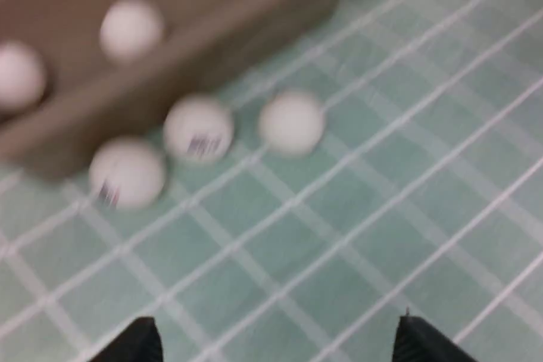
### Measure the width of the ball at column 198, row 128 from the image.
I'd say 3.9 centimeters.

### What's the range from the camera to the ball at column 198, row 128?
About 28.9 centimeters from the camera.

